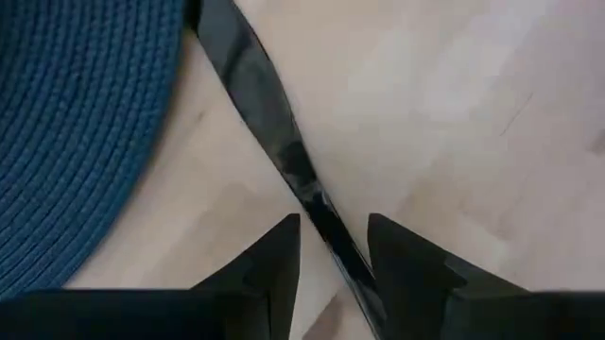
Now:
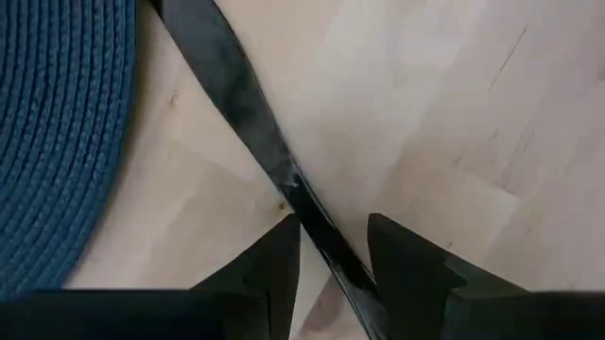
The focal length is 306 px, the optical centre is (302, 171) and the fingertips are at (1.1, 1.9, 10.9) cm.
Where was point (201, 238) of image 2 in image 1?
[213, 248]
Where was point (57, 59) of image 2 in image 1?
[92, 63]
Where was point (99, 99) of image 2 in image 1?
[130, 107]
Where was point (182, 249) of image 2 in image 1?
[193, 257]
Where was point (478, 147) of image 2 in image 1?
[480, 193]
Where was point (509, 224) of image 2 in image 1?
[497, 266]
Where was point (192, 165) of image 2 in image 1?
[212, 180]
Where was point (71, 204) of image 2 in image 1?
[87, 203]
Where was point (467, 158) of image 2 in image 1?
[469, 201]
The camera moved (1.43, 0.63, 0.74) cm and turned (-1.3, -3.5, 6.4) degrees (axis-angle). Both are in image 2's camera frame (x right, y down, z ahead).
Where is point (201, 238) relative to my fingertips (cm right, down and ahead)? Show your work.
Same point in image 1: (213, 248)
Lens distortion: small
Without the rotation = (213, 248) rotated by (1.3, 3.5, -6.4) degrees = (242, 248)
Shift in x = 242 - 201 = 41 px
Pixels from centre = 242 - 302 = -60 px
Depth = (focal length * move right - pixels from centre * move ahead) / shift = (306 * 1.43 - (-60) * 0.74) / 41 = (437.58 - (-44.4)) / 41 = 481.98 / 41 = 11.8 cm
Right of the camera = (x - centre x) * depth / focal length = (201 - 302) * 11.8 / 306 = -3.9 cm
Down from the camera = (y - centre y) * depth / focal length = (238 - 171) * 11.8 / 306 = 2.6 cm
Offset = (right, down, depth) - fingertips = (-3.9, 2.6, 11.8) - (1.1, 1.9, 10.9) = (-5.0, 0.7, 0.9) cm
Between the fingers? maybe
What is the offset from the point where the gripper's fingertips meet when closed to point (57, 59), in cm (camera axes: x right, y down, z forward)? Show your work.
Same point in image 1: (92, 63)
Lens distortion: small
Without the rotation = (92, 63) rotated by (1.3, 3.5, -6.4) degrees = (106, 82)
Shift in x = 106 - 57 = 49 px
Pixels from centre = 106 - 302 = -196 px
Depth = (focal length * move right - pixels from centre * move ahead) / shift = (306 * 1.43 - (-196) * 0.74) / 49 = (437.58 - (-145.04)) / 49 = 582.62 / 49 = 11.9 cm
Right of the camera ≈ -9.7 cm
Down from the camera ≈ -4.4 cm
Offset = (right, down, depth) - fingertips = (-9.7, -4.4, 11.9) - (1.1, 1.9, 10.9) = (-10.8, -6.3, 1.0) cm
Between the fingers? no
